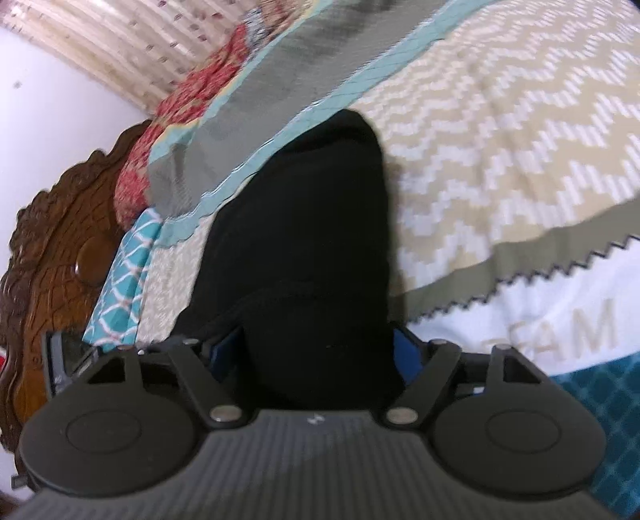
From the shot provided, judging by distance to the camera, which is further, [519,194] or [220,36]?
[220,36]

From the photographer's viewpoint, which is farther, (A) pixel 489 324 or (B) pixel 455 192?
(B) pixel 455 192

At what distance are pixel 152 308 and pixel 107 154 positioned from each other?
3.222 ft

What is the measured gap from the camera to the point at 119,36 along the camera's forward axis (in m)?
0.90

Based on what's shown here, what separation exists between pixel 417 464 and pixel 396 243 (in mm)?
141

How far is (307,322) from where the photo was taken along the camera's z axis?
0.396ft

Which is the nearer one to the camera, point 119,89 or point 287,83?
point 287,83

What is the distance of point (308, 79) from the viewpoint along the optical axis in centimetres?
50.3

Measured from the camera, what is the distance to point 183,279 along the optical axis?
0.51m

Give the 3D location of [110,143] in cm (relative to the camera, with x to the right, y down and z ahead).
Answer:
(-102.8, -53.6, 112.4)

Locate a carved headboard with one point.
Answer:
[56,256]

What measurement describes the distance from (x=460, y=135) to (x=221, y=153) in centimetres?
62.2

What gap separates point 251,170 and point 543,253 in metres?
0.48

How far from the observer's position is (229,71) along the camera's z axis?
2.771ft

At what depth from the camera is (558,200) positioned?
9.7 centimetres

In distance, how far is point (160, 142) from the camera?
839 millimetres

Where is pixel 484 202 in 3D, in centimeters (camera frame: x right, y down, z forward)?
(8.4, -2.6, 13.3)

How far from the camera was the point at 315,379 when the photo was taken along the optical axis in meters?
0.11
